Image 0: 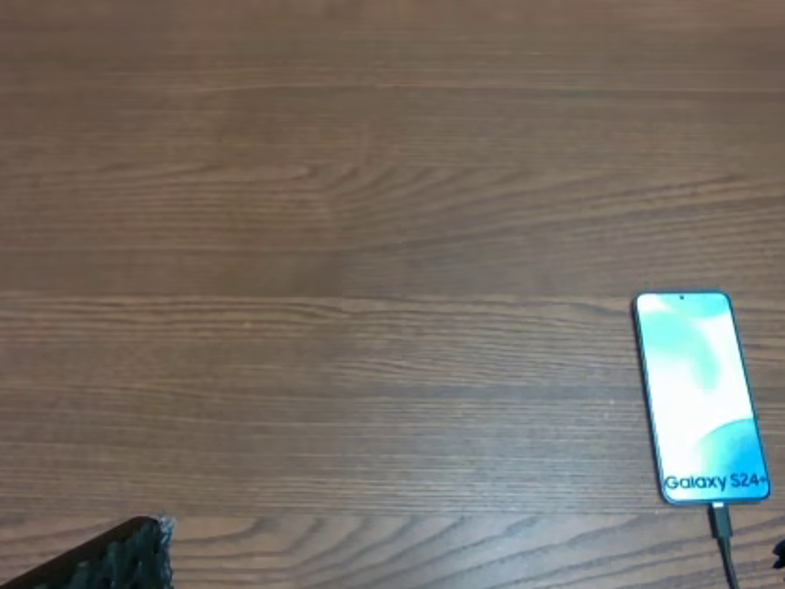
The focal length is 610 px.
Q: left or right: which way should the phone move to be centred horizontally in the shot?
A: left
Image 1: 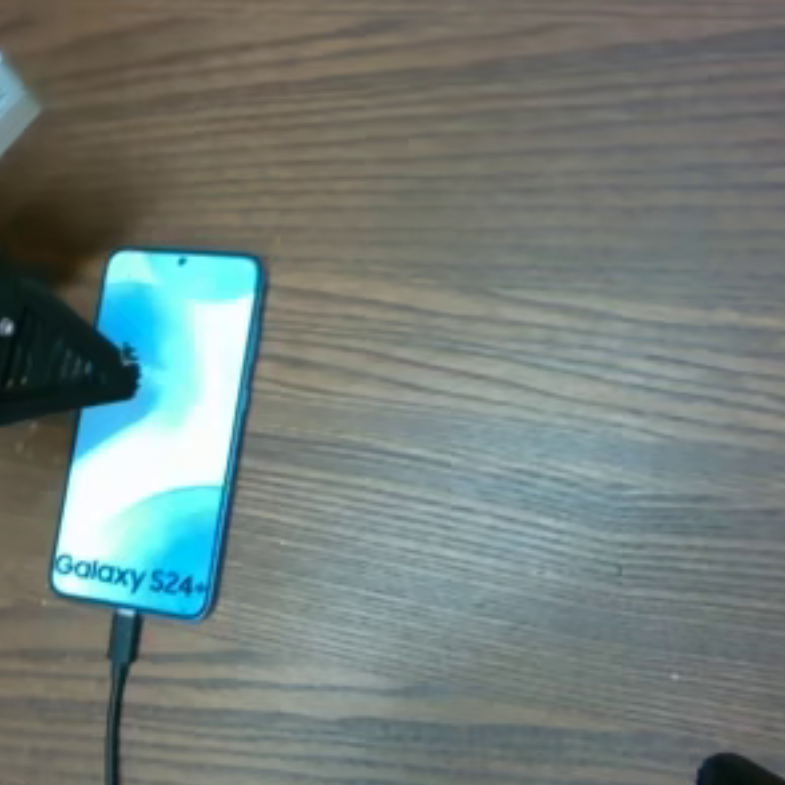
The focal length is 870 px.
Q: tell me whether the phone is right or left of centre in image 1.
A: left
